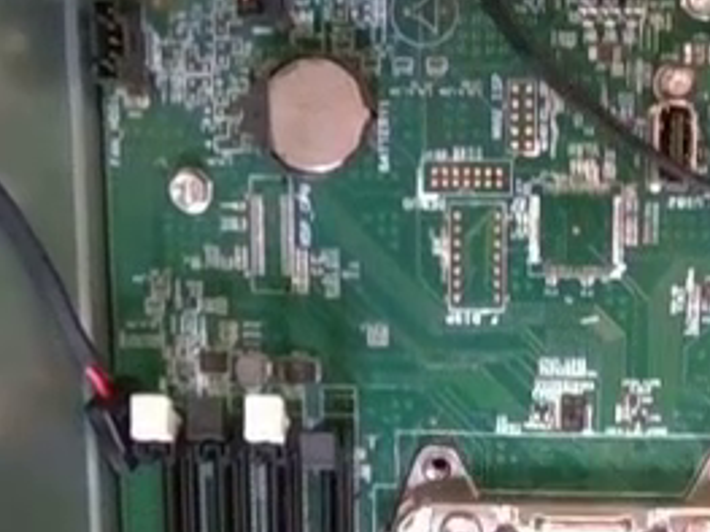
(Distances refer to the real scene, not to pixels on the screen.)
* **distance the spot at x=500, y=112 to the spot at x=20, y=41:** 8 centimeters
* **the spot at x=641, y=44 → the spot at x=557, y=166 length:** 3 centimeters
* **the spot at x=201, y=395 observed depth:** 19 centimeters
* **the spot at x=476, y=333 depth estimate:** 20 centimeters
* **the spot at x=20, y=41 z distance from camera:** 19 centimeters
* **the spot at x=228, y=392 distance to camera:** 21 centimeters
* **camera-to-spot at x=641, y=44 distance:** 19 centimeters
